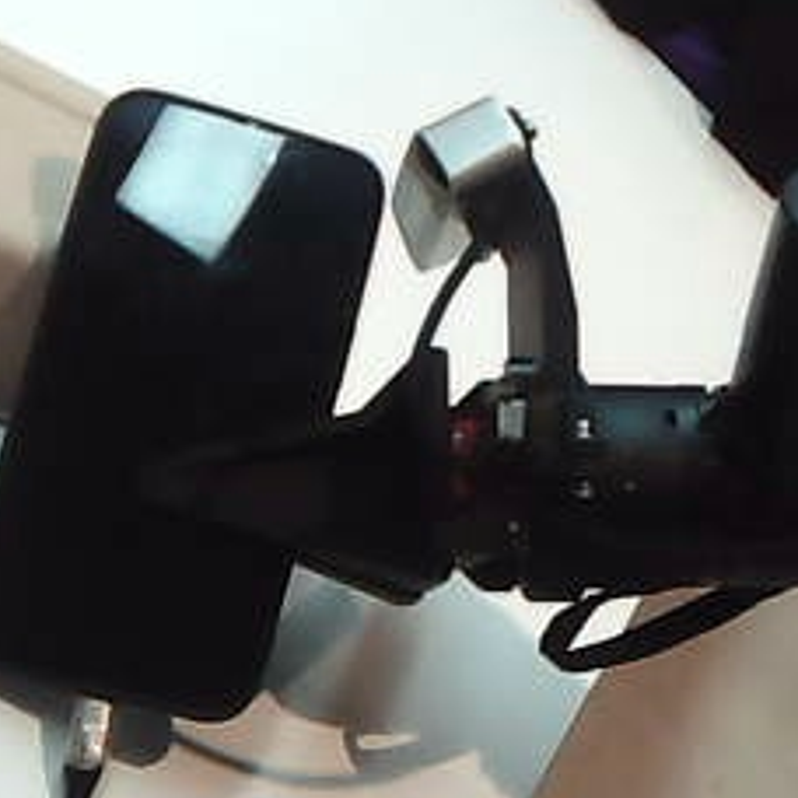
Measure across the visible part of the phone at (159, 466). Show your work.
Physical span ≈ 17.7 cm
Opposite edges: (95, 694), (257, 121)
Span in the image = sqrt((257 - 95)^2 + (694 - 121)^2) = 595 px
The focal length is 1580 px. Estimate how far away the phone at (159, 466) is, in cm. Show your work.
Depth = focal length * physical span / span in the image = 1580 * 17.7 / 595 = 47.0 cm
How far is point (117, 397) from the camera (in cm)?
43.4
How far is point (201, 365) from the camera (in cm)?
45.1
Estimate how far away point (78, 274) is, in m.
0.432
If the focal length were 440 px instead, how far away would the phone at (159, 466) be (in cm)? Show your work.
Depth = focal length * physical span / span in the image = 440 * 17.7 / 595 = 13.1 cm
